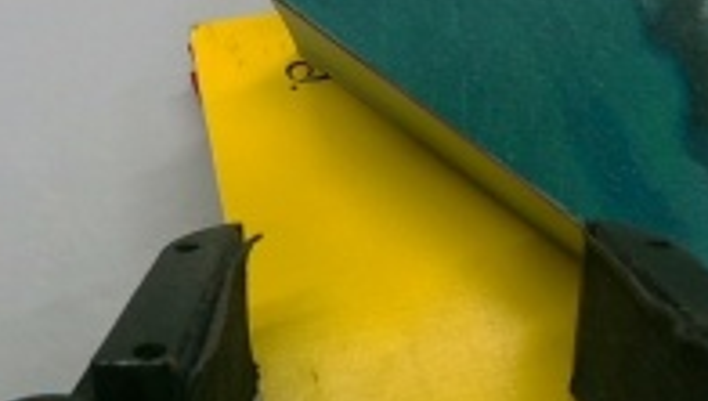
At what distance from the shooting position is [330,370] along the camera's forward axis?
10.6 cm

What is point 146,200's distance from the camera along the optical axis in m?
0.158

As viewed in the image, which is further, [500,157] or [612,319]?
[500,157]

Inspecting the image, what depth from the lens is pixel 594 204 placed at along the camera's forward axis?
0.101 meters

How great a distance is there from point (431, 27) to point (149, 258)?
0.071m

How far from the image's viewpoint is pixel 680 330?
0.233ft

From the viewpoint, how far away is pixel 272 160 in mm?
126

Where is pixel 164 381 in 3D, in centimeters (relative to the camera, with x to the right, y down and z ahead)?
(-1.6, 1.5, 6.7)

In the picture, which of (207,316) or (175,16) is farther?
(175,16)

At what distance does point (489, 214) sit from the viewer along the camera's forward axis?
0.120 metres

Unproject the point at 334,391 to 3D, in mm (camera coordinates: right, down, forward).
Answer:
(-3, 26, 105)

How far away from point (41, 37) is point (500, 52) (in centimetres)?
11.7

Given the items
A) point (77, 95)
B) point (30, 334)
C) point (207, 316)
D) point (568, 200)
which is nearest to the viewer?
point (207, 316)

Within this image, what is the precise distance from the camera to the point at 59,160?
16.3cm

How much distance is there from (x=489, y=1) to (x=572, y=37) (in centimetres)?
1.3

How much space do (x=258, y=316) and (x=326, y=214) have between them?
0.063 ft

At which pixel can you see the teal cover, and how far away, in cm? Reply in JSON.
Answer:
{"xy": [677, 27], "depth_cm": 11.0}

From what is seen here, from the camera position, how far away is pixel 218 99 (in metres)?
0.134

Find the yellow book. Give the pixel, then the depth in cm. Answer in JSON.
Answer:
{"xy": [388, 337], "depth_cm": 10.9}
